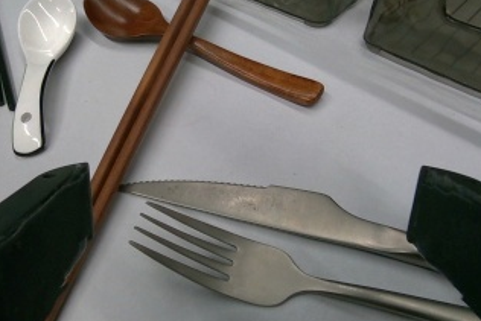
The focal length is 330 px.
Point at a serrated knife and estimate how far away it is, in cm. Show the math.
Pixel: (274, 207)
Edges: (276, 229), (286, 187)
Size in the image = √((286 - 276)² + (229 - 187)²) = 43 px
True size ≈ 1.9 cm
Distance = focal length × true size / size in the image = 330 × 1.9 / 43 = 14.6 cm
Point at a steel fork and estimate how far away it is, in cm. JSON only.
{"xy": [251, 270], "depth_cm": 12.7}
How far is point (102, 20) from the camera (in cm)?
22.7
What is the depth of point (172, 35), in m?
0.196
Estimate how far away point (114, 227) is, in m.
0.145
